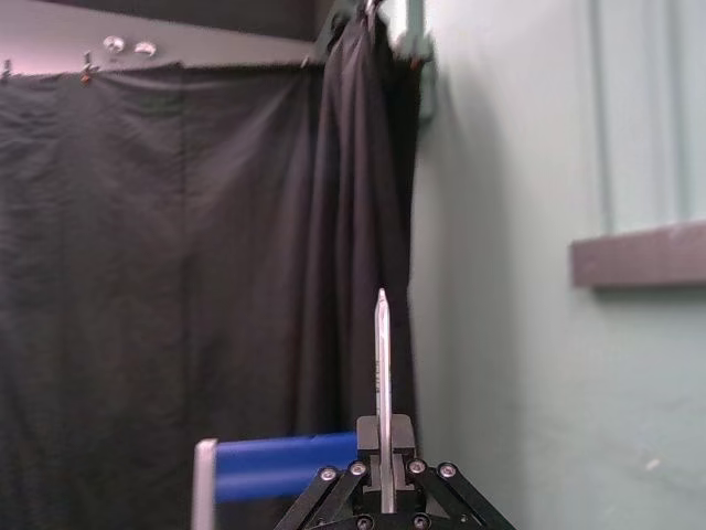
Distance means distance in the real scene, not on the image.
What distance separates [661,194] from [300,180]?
886mm

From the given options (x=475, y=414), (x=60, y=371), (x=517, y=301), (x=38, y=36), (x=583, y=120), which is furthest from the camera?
(x=38, y=36)

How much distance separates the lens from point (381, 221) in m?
1.021

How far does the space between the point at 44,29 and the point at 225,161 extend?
1762mm

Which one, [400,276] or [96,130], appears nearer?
[400,276]

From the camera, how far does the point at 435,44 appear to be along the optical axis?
1.360m

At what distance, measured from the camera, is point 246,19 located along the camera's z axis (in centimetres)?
245.9

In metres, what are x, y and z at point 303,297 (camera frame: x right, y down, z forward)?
(-0.149, 0.071, 1.212)

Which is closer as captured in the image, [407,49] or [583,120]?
[583,120]

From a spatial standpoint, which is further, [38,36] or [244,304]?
[38,36]

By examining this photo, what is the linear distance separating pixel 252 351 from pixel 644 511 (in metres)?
0.958

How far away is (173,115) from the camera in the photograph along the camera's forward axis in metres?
1.306

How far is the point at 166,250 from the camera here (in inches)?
50.03

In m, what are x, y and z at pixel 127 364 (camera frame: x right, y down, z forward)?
(-0.664, 0.268, 1.246)

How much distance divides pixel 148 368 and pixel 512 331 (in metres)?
1.002

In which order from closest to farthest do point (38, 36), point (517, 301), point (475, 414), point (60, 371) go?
point (517, 301) → point (475, 414) → point (60, 371) → point (38, 36)

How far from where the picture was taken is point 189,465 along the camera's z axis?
1220 mm

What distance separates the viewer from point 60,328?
4.128ft

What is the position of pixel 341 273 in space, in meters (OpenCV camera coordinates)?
(-0.040, 0.003, 1.094)

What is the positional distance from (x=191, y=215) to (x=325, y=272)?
1.496ft

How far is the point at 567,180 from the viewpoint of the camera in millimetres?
861

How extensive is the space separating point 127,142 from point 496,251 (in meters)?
1.117

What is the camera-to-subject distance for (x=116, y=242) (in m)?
1.275
